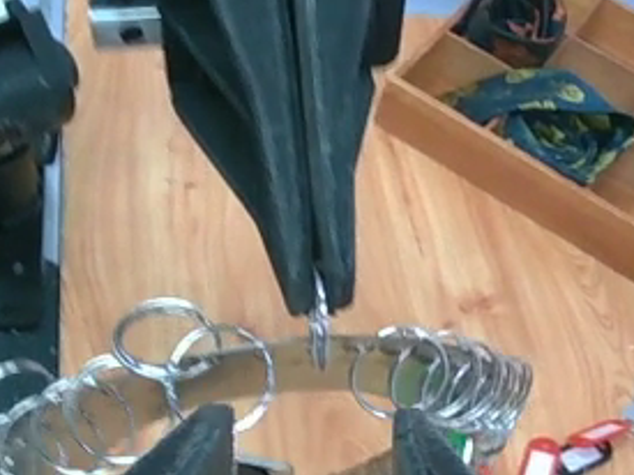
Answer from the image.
From where this photo was taken, how far away is the surface at <480, 284>, in inches? Answer: ~25.6 in
Along the viewing direction, how far away is the surface at <180, 224>, in inches? Answer: ~24.7 in
Estimate the depth separation of the surface at <24, 14> relative to the surface at <326, 54>. [inches] Answer: ~12.5 in
40 in — is the surface at <319, 446> closer than that to the camera? Answer: yes
how far away is the surface at <432, 42> from the camera in this shot
[inches] Answer: ~29.0 in
